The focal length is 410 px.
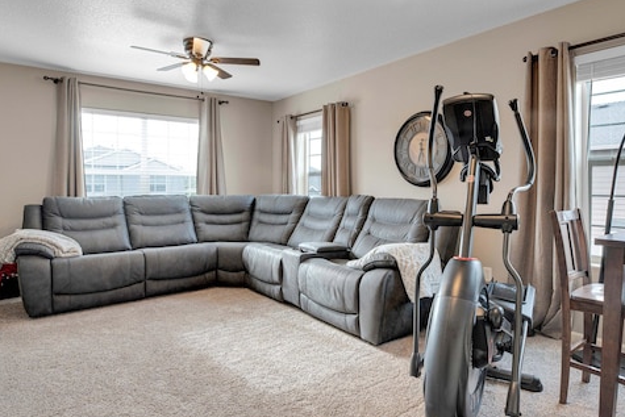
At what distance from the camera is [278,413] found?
200 centimetres

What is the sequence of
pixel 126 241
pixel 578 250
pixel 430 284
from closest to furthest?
pixel 578 250
pixel 430 284
pixel 126 241

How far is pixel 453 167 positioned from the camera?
3.54m

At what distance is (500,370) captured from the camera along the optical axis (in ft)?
7.51

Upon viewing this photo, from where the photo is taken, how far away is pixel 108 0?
9.26 ft

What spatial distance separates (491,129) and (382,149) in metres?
2.62

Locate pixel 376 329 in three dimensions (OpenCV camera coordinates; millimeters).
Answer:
(440, 813, 2756)

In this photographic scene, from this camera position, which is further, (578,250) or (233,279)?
(233,279)

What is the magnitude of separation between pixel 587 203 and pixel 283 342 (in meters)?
2.36

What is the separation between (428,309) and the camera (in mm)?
2980

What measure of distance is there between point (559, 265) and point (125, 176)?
4828mm

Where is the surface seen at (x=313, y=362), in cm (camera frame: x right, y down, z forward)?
(1, 95, 256)

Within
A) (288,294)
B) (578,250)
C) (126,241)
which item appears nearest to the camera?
(578,250)

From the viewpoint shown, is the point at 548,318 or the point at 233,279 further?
the point at 233,279

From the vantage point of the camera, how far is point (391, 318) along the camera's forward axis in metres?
2.81

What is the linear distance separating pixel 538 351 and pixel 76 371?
286 centimetres

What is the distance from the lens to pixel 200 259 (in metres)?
4.36

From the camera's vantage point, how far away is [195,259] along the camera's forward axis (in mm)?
4319

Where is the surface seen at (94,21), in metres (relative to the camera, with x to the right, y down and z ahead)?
(-1.69, -1.46, 3.20)

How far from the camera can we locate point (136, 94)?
5.10 meters

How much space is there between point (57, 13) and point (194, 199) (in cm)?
248

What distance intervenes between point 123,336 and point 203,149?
116 inches
